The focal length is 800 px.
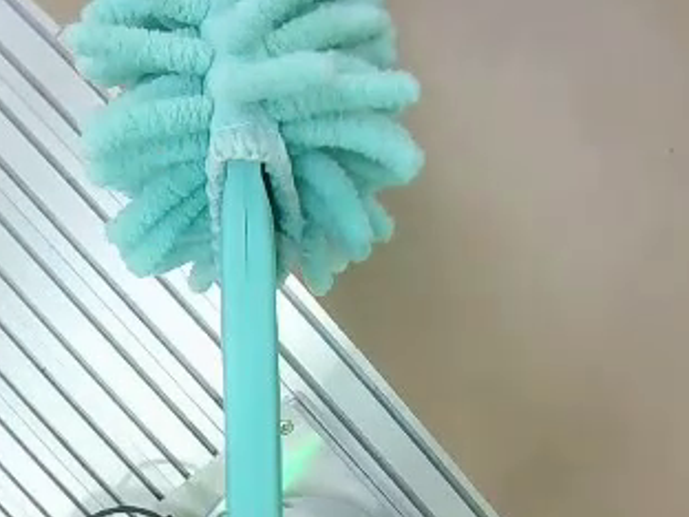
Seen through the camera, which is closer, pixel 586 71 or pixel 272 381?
pixel 272 381

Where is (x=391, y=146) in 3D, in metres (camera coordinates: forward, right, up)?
(0.146, 0.009, 0.021)

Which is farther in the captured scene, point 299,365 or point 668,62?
point 299,365

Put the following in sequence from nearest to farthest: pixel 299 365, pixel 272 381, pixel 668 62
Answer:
pixel 272 381, pixel 668 62, pixel 299 365

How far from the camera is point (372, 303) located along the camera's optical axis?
38.0 cm

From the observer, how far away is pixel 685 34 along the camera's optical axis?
1.133ft

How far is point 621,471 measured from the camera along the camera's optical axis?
380 millimetres

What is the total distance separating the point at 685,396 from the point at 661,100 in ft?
0.467

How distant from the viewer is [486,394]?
38.1 cm

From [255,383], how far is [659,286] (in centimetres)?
29.2

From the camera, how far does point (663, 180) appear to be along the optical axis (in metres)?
0.357

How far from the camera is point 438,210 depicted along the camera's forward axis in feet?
1.215

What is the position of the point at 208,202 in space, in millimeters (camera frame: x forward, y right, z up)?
(143, -24, 10)

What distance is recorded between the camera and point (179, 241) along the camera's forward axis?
14.8cm

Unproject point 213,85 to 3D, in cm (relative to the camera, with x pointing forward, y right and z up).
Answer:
(13.3, -2.2, 3.0)

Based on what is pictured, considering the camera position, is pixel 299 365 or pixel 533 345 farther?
pixel 299 365

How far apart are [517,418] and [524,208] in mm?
102

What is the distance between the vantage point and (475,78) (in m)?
0.359

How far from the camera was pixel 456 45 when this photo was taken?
1.174 ft

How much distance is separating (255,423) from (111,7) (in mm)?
80

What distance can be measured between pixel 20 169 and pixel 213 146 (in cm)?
45.2

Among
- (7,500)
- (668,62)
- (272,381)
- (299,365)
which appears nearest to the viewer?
(272,381)
